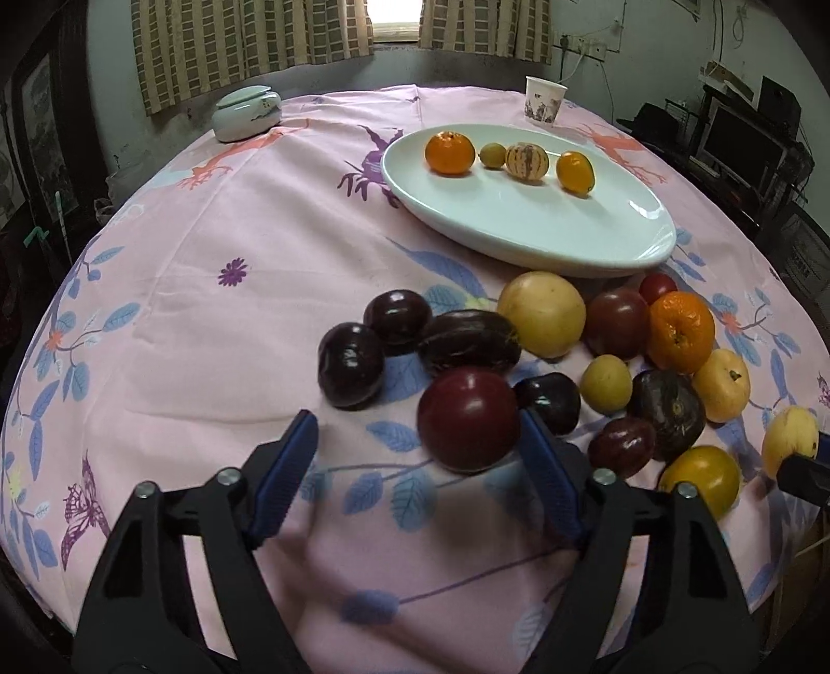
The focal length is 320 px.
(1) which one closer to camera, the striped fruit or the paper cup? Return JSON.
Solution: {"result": "striped fruit"}
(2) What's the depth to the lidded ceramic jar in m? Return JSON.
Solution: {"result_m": 0.394}
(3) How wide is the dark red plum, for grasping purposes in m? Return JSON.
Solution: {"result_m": 0.036}
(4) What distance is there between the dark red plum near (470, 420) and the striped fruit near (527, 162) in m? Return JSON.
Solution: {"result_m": 0.239}
